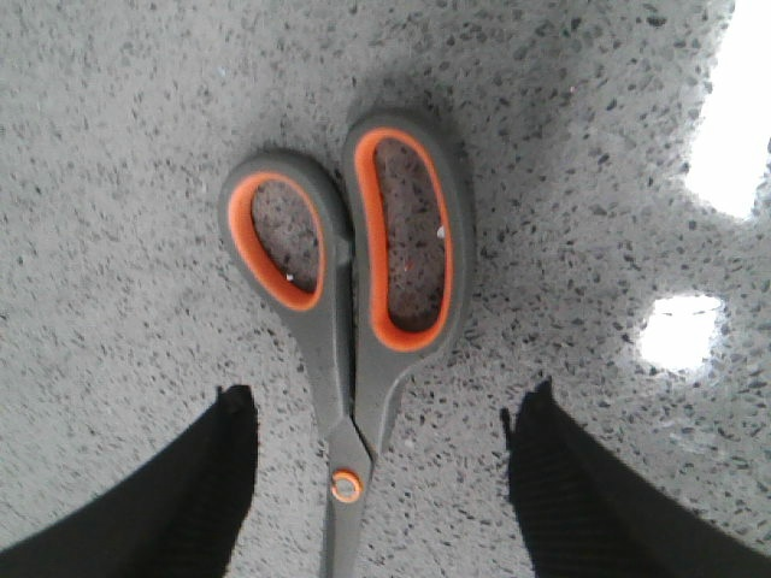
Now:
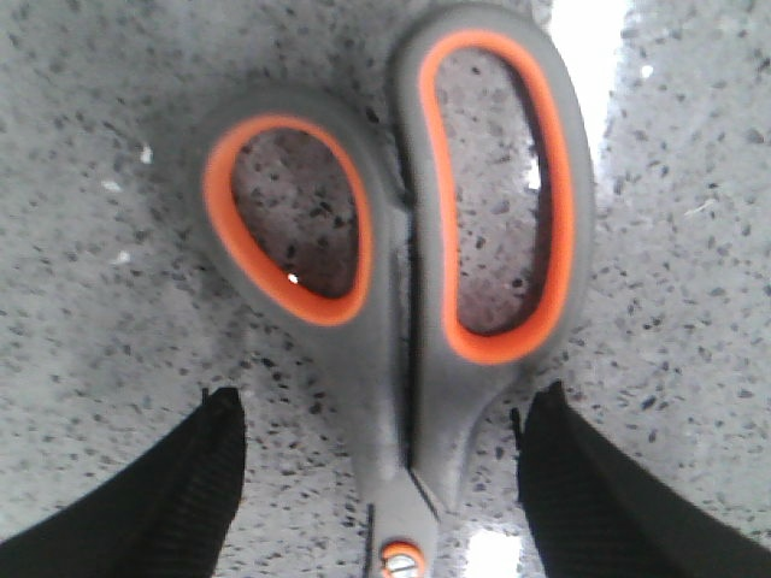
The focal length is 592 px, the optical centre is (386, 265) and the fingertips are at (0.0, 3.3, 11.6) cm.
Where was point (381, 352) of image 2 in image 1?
[331, 334]
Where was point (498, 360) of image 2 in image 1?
[406, 349]
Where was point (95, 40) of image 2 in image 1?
[178, 116]
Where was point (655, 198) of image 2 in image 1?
[528, 247]
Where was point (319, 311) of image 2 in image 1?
[296, 300]
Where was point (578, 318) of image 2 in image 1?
[471, 327]
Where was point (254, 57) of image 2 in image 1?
[268, 132]
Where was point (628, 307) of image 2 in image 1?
[511, 325]
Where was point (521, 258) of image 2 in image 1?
[435, 280]
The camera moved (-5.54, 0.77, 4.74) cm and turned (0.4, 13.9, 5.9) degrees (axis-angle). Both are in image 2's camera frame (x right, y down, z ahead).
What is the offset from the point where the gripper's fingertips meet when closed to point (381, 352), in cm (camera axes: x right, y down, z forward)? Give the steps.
In image 1: (331, 334)
Lens distortion: small
Corrected for the turn = (331, 334) rotated by (-0.4, -13.9, -5.9) degrees = (188, 355)
Parallax in x = 188 - 381 = -193 px
Pixels from centre = 188 - 386 = -198 px
Depth = (focal length · move right - pixels from centre · move ahead) / parallax = (592 · (-5.54) - (-198) · 4.74) / (-193) = (-3279.68 - (-938.52)) / (-193) = -2341.16 / (-193) = 12.1 cm
Right of the camera = (x - centre x) · depth / focal length = (381 - 386) · 12.1 / 592 = -0.1 cm
Down from the camera = (y - centre y) · depth / focal length = (352 - 265) · 12.1 / 592 = 1.8 cm
Offset = (right, down, depth) - fingertips = (-0.1, 1.8, 12.1) - (0.0, 3.3, 11.6) = (-0.1, -1.5, 0.5) cm
Would closing now pinch that exact spot? maybe
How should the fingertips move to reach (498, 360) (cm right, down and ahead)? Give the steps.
In image 1: (406, 349)
Lens distortion: small
Corrected for the turn = (406, 349) rotated by (-0.4, -13.9, -5.9) degrees = (270, 360)
Parallax in x = 270 - 498 = -228 px
Pixels from centre = 270 - 386 = -116 px
Depth = (focal length · move right - pixels from centre · move ahead) / parallax = (592 · (-5.54) - (-116) · 4.74) / (-228) = (-3279.68 - (-549.84)) / (-228) = -2729.84 / (-228) = 12.0 cm
Right of the camera = (x - centre x) · depth / focal length = (498 - 386) · 12.0 / 592 = 2.3 cm
Down from the camera = (y - centre y) · depth / focal length = (360 - 265) · 12.0 / 592 = 1.9 cm
Offset = (right, down, depth) - fingertips = (2.3, 1.9, 12.0) - (0.0, 3.3, 11.6) = (2.3, -1.4, 0.4) cm
Would closing now pinch that exact spot? maybe
